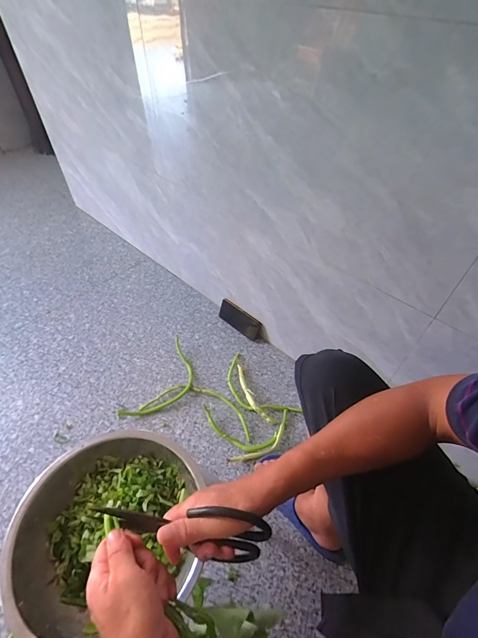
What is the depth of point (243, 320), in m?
1.107
